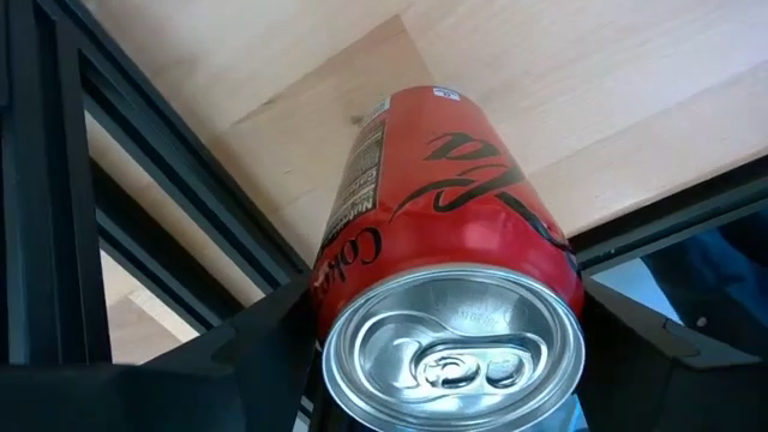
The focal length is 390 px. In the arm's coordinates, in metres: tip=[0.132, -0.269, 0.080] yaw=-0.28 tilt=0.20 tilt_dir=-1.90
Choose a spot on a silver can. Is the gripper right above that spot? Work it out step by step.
Silver can: at (454, 349)
Going straight down, the gripper lands at: (423, 287)
Offset right in the picture ≈ 0.004 m
Offset up in the picture ≈ 0.013 m (measured parallel to the ground, though from here the point appears below the landing spot)
Picture right, in the arm's axes = (cos(yaw), sin(yaw)) = (cos(-0.28), sin(-0.28)) = (0.961, -0.276)
Picture up, in the arm's axes = (-sin(yaw), cos(yaw)) = (0.276, 0.961)
Move = offset right × picture right + offset up × picture up = 0.004 × (0.961, -0.276) + 0.013 × (0.276, 0.961) = (0.007, 0.011) m
New position = tip + move = (0.132, -0.269) + (0.007, 0.011) = (0.139, -0.258) m
Length of the move = √(0.007² + 0.011²) = 0.013 m
Lined up (within 0.02 m)? 0.013 < 0.02, so yes
